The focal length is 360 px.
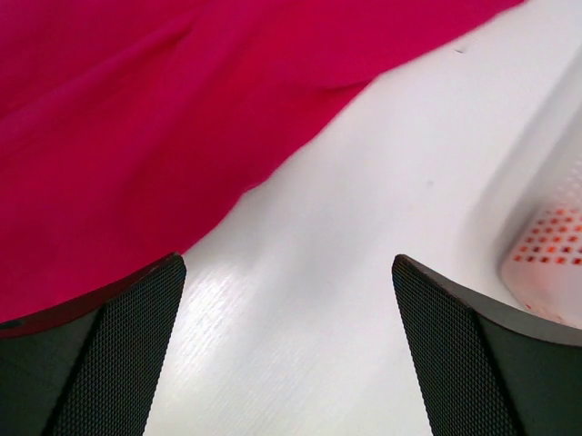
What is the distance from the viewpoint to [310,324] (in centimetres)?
26.8

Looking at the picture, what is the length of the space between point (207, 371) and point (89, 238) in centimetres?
11.8

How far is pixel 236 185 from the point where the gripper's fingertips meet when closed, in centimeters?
10.0

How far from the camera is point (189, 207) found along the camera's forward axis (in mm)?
224

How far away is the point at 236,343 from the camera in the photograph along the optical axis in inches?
9.86

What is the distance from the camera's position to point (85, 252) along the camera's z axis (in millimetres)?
206

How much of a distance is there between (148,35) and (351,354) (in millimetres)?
264

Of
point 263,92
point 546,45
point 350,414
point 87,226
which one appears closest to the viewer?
point 87,226

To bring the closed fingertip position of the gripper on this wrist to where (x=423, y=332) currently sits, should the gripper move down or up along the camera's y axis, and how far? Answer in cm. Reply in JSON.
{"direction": "down", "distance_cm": 2.0}

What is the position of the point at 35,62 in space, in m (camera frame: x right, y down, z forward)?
(-0.140, -0.085, 0.193)

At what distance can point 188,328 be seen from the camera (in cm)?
23.8

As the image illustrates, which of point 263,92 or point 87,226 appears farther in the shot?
point 263,92

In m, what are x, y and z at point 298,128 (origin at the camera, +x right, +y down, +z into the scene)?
(0.004, -0.061, 0.245)

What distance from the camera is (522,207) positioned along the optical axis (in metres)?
0.335

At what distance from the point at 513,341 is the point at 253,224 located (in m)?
0.193

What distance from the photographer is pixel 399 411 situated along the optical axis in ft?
0.994

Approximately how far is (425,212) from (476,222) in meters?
0.059

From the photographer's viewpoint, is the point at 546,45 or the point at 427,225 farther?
the point at 546,45

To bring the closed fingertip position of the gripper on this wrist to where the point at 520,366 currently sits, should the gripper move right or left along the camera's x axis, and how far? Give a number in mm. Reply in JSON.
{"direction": "right", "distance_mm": 46}

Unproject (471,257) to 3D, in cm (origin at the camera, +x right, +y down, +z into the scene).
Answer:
(16.1, 3.6, 31.8)

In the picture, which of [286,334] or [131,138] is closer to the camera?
[131,138]

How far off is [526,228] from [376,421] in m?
0.222

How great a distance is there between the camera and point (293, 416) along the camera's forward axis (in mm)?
269

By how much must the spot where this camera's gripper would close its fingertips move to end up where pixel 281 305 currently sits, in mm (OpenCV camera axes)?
(-5, 46, 110)

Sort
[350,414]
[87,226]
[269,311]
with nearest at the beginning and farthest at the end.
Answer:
1. [87,226]
2. [269,311]
3. [350,414]

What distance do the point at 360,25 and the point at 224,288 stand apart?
213mm

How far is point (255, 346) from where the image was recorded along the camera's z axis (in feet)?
0.836
